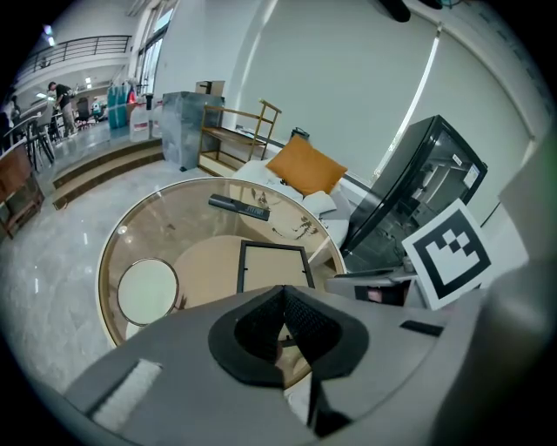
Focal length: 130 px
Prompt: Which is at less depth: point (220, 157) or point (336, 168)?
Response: Point (336, 168).

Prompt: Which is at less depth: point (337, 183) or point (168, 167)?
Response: Point (337, 183).

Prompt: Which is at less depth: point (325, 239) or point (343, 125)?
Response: Point (325, 239).

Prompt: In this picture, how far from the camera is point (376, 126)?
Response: Approximately 883 mm.

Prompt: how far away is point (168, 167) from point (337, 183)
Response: Approximately 1748 mm.

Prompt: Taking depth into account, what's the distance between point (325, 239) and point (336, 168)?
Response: Approximately 772 mm.

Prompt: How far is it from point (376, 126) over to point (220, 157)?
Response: Approximately 1710 mm.

